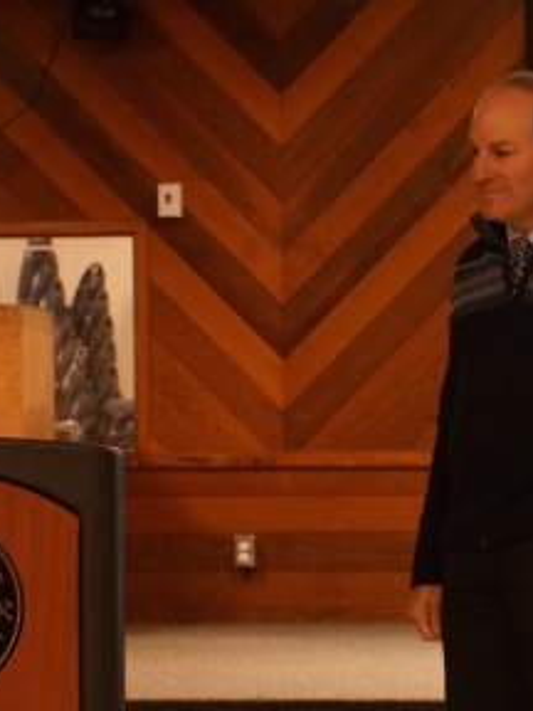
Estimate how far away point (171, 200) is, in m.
7.469
